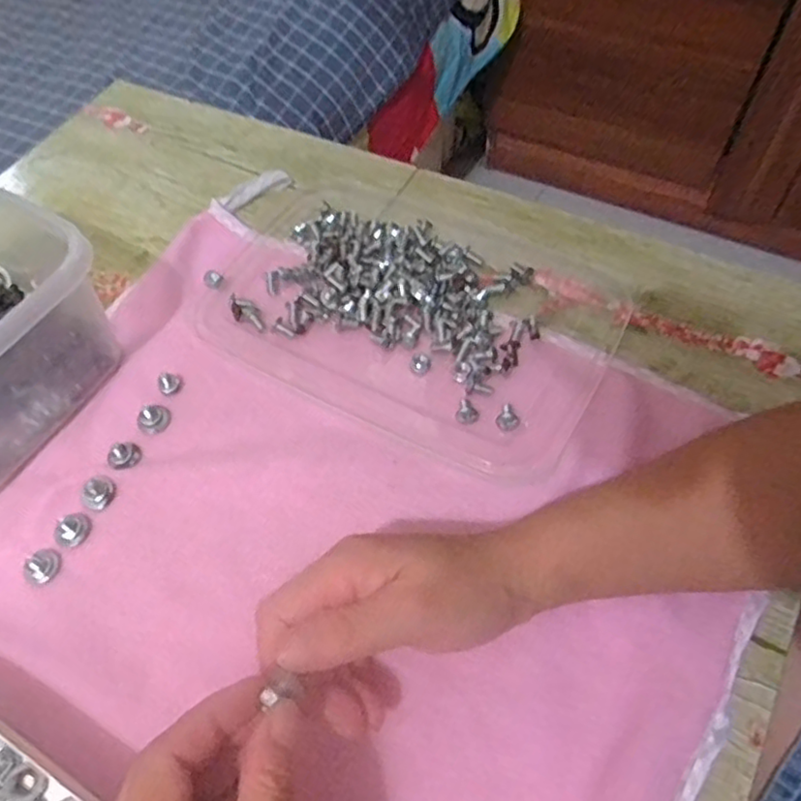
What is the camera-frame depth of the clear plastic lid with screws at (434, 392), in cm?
40.6
